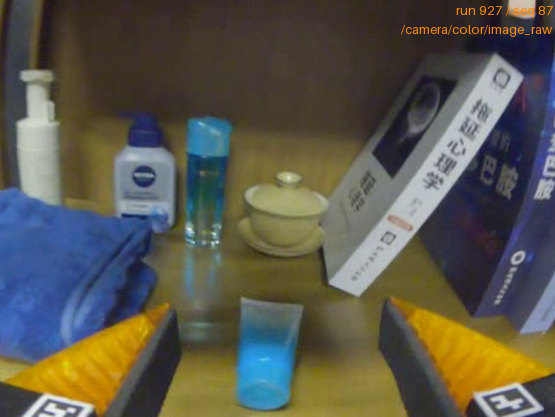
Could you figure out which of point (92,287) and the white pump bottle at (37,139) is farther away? The white pump bottle at (37,139)
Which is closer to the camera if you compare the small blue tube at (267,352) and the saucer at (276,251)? The small blue tube
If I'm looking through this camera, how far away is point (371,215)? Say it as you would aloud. Thirty-two centimetres
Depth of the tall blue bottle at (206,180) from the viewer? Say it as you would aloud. Thirty-seven centimetres
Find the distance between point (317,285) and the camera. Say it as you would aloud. Thirty-five centimetres
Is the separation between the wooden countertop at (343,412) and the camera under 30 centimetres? Yes
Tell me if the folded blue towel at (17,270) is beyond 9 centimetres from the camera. Yes
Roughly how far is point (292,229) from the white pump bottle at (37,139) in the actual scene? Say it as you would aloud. Twenty-six centimetres
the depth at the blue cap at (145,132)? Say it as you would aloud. Thirty-six centimetres
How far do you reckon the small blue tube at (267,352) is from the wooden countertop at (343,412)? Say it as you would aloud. Seven centimetres
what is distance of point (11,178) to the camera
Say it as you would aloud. Thirty-four centimetres
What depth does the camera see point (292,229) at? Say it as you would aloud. Thirty-seven centimetres
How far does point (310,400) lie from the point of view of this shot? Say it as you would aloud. Twenty-two centimetres
